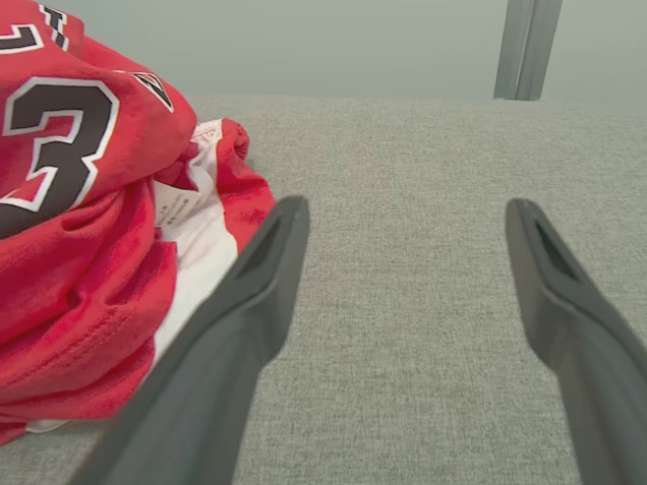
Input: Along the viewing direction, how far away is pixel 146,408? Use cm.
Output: 6.7 cm.
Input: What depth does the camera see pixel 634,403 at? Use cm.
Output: 6.0 cm.
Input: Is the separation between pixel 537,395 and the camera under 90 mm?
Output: No.
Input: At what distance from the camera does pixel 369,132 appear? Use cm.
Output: 37.1 cm.
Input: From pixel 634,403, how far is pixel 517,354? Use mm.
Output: 162 mm.
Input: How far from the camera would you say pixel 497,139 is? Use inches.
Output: 13.9 in.
